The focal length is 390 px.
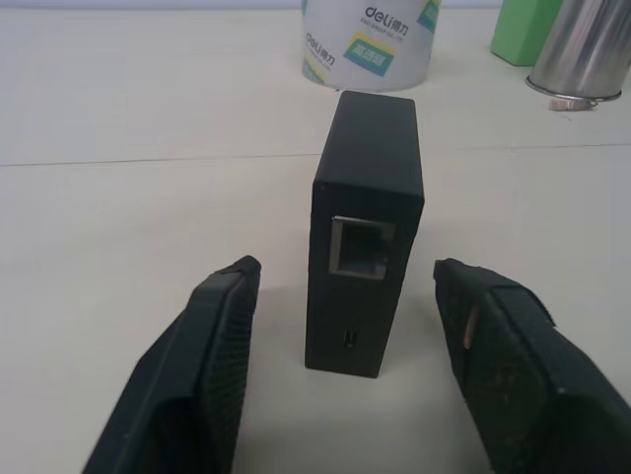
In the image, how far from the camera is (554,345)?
6.2 centimetres

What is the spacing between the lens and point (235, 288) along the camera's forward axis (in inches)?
3.13

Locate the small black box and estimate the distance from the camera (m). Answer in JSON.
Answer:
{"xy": [365, 232], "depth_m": 0.078}

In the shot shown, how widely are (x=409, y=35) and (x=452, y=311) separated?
227mm

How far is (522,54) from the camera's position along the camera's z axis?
0.318 m

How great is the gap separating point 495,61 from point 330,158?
32.7cm

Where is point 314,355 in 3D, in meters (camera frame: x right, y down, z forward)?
(0.000, 0.029, 0.099)

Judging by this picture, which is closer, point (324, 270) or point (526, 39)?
point (324, 270)

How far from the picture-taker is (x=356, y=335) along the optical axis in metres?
0.092

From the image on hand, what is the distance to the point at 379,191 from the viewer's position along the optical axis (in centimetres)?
7.3

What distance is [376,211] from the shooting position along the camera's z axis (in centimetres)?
7.6

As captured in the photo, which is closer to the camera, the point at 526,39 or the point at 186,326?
the point at 186,326

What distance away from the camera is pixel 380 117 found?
0.108 metres

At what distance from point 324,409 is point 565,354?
0.055m

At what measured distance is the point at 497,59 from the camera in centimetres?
34.0

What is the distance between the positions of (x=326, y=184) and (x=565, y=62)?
0.940ft

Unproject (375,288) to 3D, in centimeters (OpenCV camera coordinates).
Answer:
(1.3, 1.1, 8.3)

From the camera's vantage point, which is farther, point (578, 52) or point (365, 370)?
point (578, 52)
